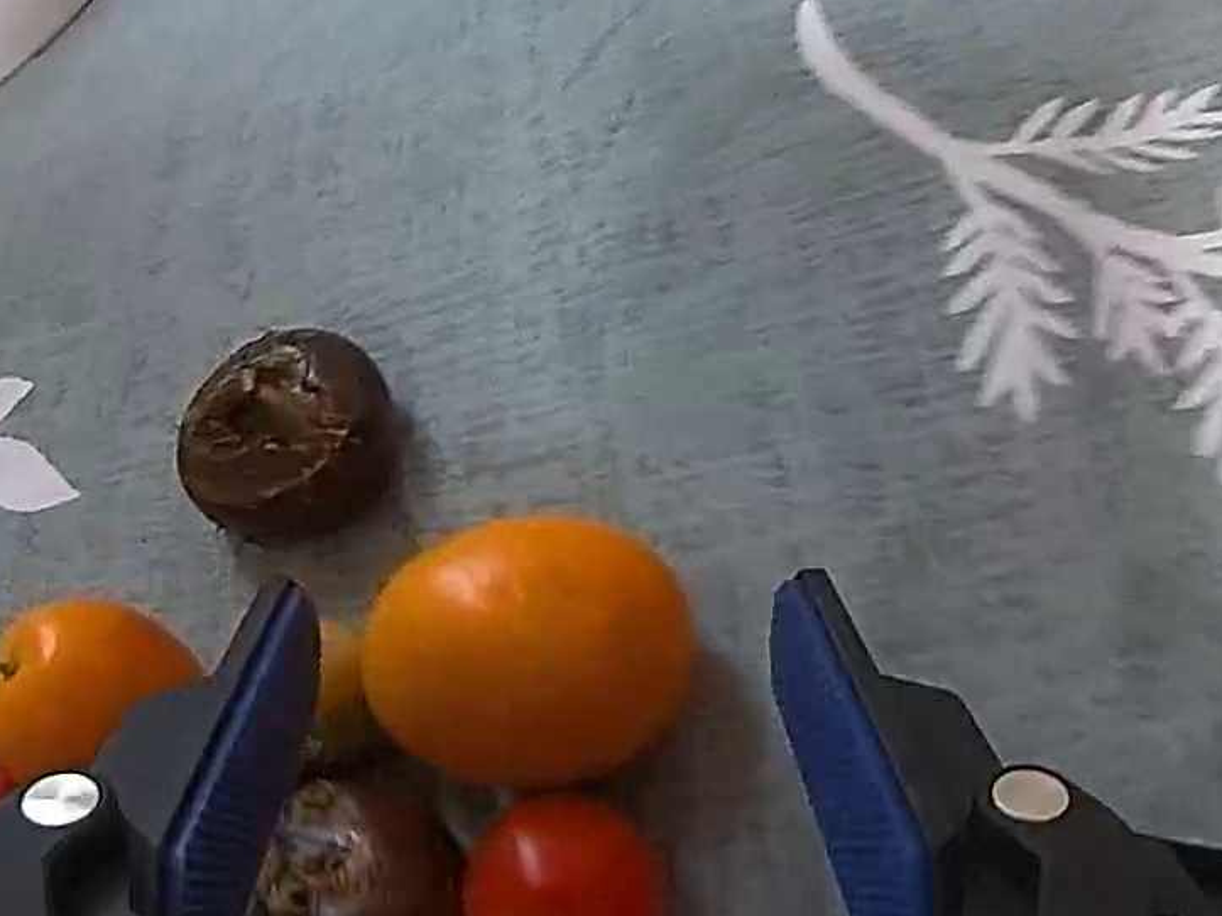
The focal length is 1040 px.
**Question:** Should the camera swing left or right to carry the dark brown round fruit at column 286, row 438 away from the centre of the view? Return JSON.
**Answer:** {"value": "right"}

**Question:** If a scanner read the photo column by column starting from the left, which would it reach first: the dark brown round fruit at column 286, row 438 or the red tomato at column 558, row 888? Return JSON.
**Answer:** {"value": "the dark brown round fruit"}

**Question:** In a depth map coloured red for near and blue for far, would the dark brown round fruit at column 286, row 438 be bluer than the red tomato at column 558, row 888? Return JSON.
**Answer:** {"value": "yes"}

**Question:** If a printer prints this photo starting from its bottom edge, which of the orange at column 531, row 651 or the dark brown round fruit at column 286, row 438 gets printed first? Return JSON.
**Answer:** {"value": "the orange"}

